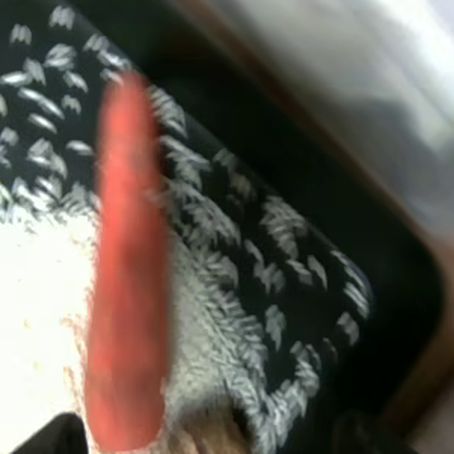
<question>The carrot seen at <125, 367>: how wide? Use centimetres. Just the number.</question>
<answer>2.5</answer>
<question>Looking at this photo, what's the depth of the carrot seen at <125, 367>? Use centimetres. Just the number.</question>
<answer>16.1</answer>
